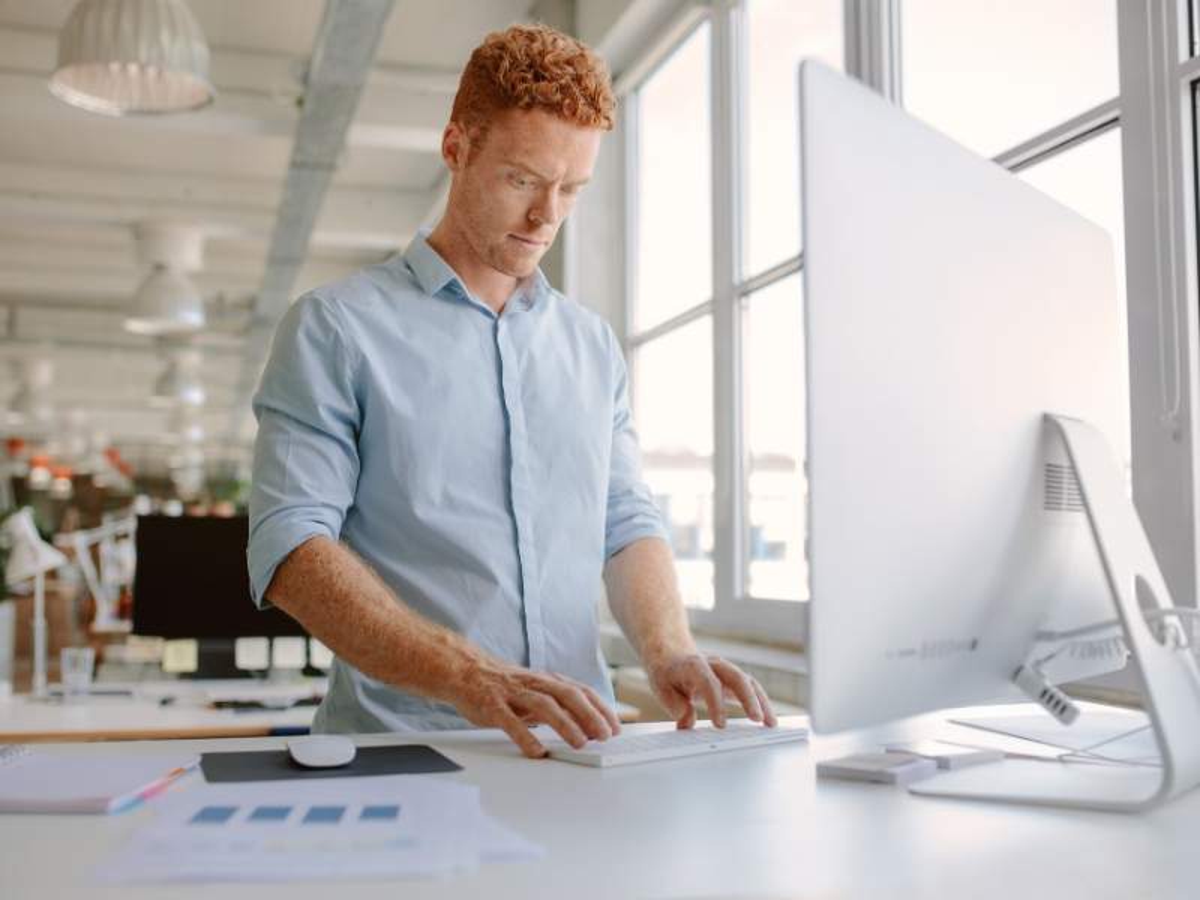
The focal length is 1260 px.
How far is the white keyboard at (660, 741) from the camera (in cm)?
125.2
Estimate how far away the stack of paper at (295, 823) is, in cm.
83.0
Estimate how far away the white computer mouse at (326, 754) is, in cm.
111.7
